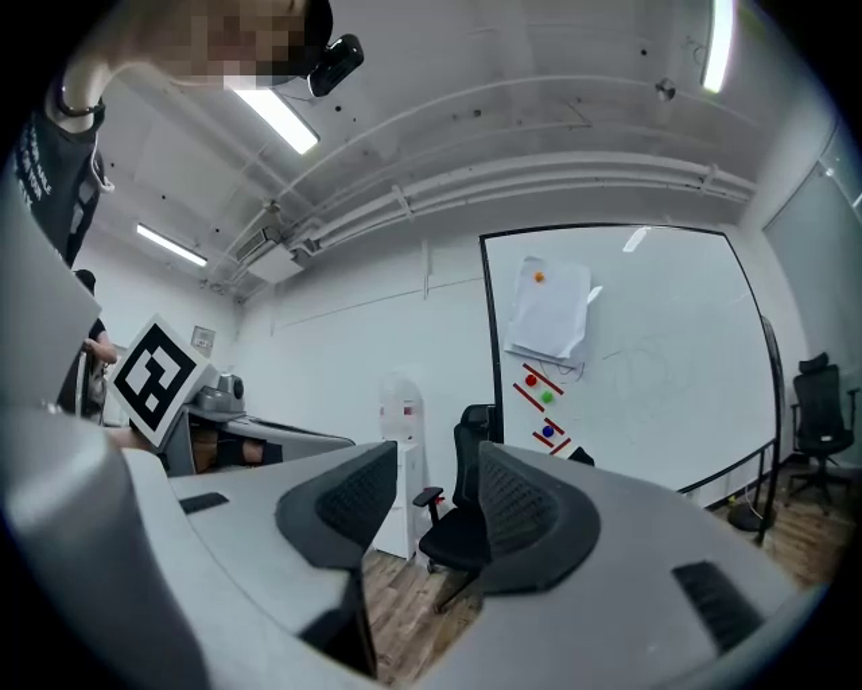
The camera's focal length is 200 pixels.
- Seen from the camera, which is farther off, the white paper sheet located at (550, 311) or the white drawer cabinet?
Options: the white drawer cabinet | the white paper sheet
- the white drawer cabinet
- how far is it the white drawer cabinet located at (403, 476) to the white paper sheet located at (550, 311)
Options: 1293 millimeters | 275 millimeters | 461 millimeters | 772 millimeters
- 1293 millimeters
